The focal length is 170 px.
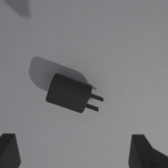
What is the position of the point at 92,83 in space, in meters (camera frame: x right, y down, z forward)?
(0.009, 0.000, 0.176)

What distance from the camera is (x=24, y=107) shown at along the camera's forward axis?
0.636 ft

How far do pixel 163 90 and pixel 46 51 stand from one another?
0.126 metres

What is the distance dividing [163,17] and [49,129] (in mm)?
168

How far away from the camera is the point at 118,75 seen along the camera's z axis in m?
0.171

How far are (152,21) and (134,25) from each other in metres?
0.016

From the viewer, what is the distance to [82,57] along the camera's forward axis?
0.166 meters

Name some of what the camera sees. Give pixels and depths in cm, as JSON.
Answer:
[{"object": "charger", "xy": [71, 94], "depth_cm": 15.9}]

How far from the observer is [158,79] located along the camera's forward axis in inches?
6.68

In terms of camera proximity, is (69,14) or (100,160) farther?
(100,160)

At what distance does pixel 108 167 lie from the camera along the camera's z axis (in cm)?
22.4

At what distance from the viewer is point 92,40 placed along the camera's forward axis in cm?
15.9

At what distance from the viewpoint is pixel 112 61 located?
165 mm

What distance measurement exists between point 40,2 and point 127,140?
0.573ft

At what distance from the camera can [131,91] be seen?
0.581 ft

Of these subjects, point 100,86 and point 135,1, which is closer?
point 135,1

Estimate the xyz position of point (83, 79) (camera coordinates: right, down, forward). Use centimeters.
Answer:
(0.0, -0.5, 17.5)
